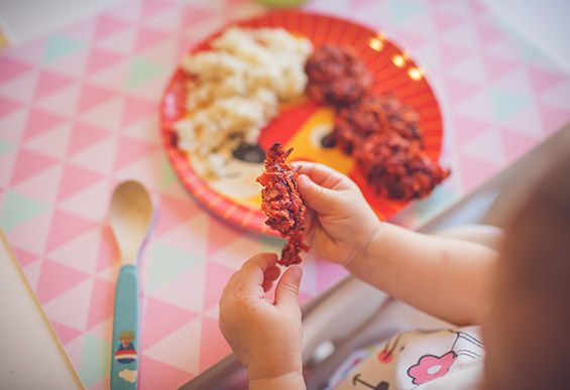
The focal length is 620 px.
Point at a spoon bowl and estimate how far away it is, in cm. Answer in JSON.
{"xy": [130, 218], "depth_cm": 39.2}
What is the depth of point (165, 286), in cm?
37.5
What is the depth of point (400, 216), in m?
0.404
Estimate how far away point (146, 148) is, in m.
0.427
